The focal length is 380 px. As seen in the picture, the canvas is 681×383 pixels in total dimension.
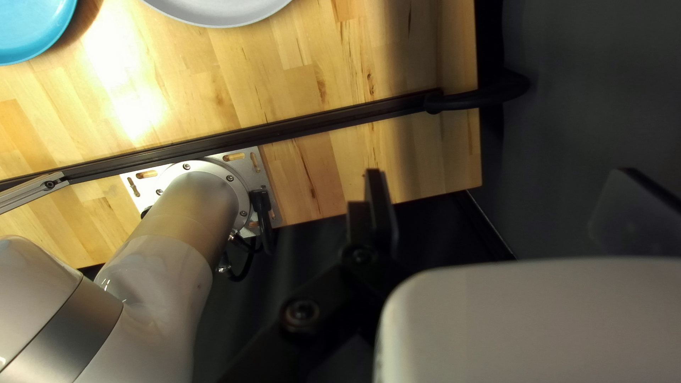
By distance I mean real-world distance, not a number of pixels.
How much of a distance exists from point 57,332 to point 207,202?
20.6 centimetres

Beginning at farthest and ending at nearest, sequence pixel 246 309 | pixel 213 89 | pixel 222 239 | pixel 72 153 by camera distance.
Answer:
pixel 246 309, pixel 72 153, pixel 213 89, pixel 222 239

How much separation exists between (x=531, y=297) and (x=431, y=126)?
430 millimetres

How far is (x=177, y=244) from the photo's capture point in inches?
13.88

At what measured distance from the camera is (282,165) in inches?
19.67

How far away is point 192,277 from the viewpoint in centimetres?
33.8

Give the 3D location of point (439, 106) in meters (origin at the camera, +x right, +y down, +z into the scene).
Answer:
(0.121, -0.098, 0.439)

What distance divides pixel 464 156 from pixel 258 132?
0.272 m

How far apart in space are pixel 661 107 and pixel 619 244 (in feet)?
0.802

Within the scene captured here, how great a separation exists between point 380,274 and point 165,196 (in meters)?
0.392

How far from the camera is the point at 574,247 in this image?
44.9 centimetres

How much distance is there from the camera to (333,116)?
468mm

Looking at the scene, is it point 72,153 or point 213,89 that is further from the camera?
point 72,153

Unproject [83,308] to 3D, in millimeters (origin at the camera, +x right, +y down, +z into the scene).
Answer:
(-166, 77, 246)

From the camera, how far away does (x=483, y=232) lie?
722 mm

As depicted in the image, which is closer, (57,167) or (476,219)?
(57,167)

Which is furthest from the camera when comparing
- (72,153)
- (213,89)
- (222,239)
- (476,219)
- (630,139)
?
(476,219)

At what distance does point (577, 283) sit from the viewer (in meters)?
0.073

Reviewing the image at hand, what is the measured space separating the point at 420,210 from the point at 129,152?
577 mm

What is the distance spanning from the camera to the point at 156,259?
334mm

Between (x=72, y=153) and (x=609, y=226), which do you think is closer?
(x=609, y=226)

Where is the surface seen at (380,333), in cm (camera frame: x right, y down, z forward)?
(0.8, 2.7, 7.2)

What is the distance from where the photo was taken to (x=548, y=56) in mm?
422
